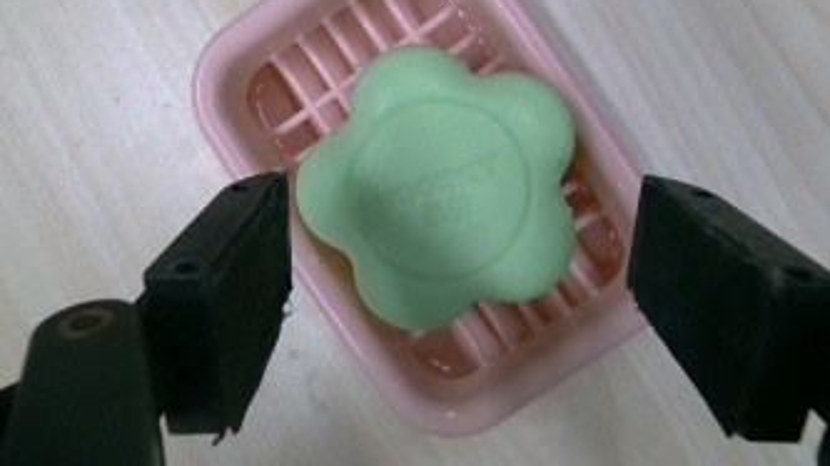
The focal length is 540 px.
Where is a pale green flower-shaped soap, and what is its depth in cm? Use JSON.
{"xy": [429, 185], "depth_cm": 11.6}
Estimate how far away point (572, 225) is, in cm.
11.8
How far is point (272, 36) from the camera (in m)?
0.141
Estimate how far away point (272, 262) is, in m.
0.089
